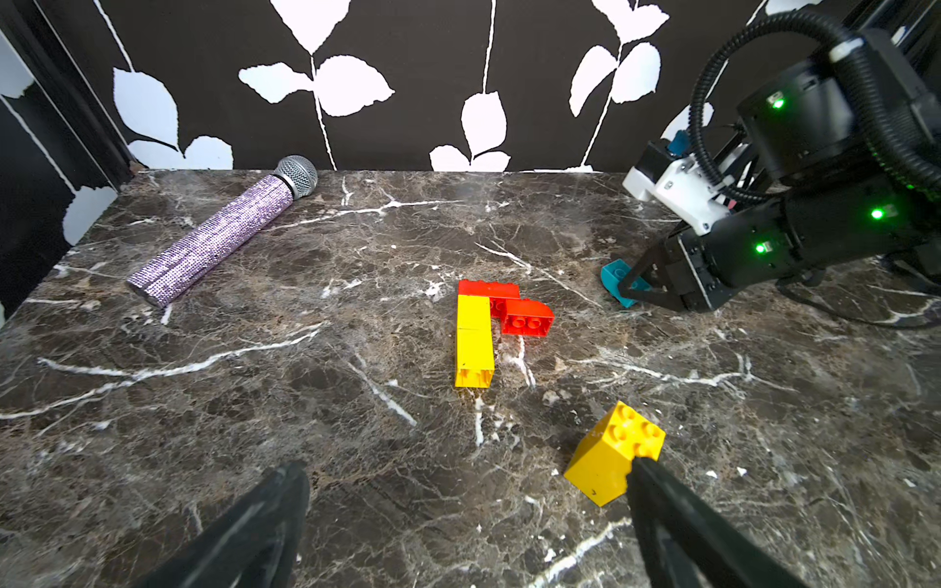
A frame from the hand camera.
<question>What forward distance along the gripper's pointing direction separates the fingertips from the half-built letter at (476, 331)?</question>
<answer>Approximately 0.19 m</answer>
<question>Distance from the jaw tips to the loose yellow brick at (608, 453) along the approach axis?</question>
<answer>Approximately 0.08 m</answer>
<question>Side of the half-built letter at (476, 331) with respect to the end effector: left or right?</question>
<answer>Right</answer>
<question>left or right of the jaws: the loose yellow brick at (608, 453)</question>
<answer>Right</answer>
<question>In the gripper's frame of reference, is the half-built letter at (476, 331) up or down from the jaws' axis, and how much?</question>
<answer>0.08 m down</answer>
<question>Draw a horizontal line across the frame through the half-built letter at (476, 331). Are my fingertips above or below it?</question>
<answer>Below</answer>
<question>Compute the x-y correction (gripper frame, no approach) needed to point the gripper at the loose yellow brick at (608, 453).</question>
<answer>0.09 m to the right and 0.09 m down</answer>
